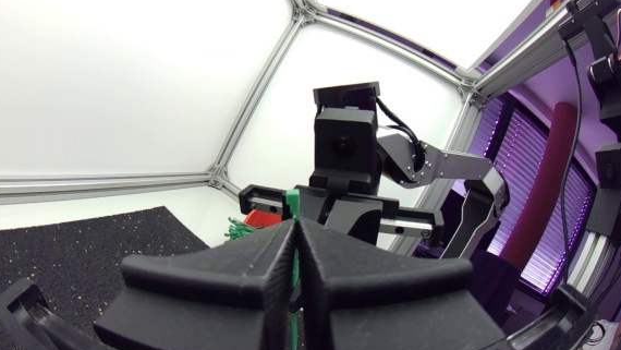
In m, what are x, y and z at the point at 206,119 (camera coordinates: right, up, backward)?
(-0.337, 0.178, -0.738)

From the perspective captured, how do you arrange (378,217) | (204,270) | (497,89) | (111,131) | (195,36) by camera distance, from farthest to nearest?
1. (497,89)
2. (195,36)
3. (111,131)
4. (378,217)
5. (204,270)

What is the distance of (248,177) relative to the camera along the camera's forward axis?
91.9cm

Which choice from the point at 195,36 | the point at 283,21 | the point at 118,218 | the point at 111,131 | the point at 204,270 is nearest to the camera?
the point at 204,270

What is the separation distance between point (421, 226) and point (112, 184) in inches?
23.99

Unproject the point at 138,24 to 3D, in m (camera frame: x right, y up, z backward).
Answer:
(-0.342, 0.297, -0.337)

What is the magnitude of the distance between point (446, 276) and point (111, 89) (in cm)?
58.0

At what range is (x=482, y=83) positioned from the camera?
600 millimetres

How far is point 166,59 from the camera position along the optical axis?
46.3 centimetres

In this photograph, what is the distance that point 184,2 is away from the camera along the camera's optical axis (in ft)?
1.318

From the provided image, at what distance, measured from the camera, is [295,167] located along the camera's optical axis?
2.891ft

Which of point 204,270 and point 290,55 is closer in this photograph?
point 204,270

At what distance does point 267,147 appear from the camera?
900 millimetres

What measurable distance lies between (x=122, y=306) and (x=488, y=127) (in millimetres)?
2962

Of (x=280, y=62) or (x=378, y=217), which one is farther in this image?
(x=280, y=62)

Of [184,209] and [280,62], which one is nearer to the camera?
[184,209]

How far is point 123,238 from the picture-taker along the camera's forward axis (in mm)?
359

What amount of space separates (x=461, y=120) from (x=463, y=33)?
0.308 metres

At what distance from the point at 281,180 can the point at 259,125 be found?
8.71 inches

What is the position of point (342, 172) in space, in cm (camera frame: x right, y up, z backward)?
(2.5, 0.2, -18.9)

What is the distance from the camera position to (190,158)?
2.496 feet

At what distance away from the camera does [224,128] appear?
33.73 inches

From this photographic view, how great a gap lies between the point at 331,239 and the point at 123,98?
1.853 ft
